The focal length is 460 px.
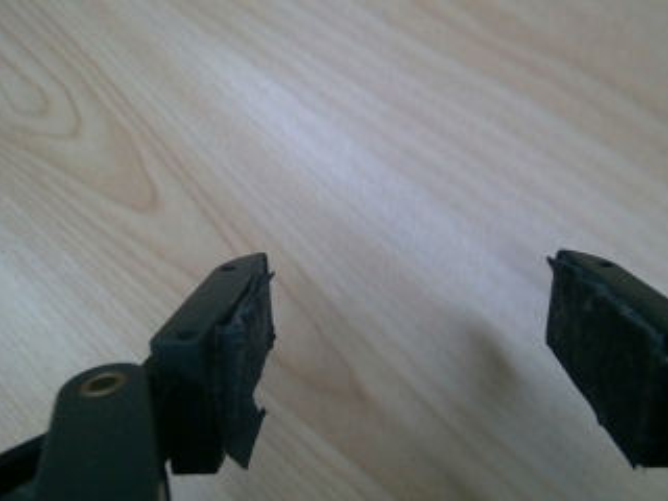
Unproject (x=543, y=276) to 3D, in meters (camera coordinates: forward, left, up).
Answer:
(0.123, -0.059, -0.007)

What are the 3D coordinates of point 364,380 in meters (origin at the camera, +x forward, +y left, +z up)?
(0.115, -0.008, -0.033)

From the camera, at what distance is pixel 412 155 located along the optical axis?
0.14 m

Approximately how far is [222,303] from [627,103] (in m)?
0.15

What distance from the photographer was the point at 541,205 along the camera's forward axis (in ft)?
0.43

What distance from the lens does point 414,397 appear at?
0.11m

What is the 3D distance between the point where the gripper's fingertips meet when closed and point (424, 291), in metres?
0.01

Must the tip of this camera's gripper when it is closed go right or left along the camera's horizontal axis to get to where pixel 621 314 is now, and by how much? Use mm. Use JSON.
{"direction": "right", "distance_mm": 27}

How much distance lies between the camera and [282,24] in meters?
0.16

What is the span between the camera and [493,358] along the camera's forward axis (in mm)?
116

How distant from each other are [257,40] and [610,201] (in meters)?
0.13

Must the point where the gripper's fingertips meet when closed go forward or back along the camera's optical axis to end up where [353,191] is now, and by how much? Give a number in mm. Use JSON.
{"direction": "forward", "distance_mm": 23}

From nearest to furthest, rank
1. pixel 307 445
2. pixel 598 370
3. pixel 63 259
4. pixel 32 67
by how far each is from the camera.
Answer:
pixel 598 370
pixel 307 445
pixel 63 259
pixel 32 67

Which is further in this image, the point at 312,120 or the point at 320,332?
the point at 312,120

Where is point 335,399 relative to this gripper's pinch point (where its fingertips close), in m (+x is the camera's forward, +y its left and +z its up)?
(0.003, 0.018, -0.031)

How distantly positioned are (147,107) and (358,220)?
0.251 ft

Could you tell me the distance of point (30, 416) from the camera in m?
0.12

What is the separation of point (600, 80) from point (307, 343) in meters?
0.13

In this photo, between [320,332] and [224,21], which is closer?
[320,332]

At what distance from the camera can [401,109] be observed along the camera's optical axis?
14.4 centimetres

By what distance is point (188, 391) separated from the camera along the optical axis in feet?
0.22

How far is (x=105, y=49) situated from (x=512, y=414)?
16.8cm

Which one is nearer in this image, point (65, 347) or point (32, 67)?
point (65, 347)

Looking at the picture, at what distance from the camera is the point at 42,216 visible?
0.444 ft

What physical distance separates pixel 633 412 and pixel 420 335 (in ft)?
0.19

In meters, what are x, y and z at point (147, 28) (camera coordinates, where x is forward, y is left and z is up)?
(0.159, 0.063, 0.076)

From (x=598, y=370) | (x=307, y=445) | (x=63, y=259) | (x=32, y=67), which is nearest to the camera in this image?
(x=598, y=370)
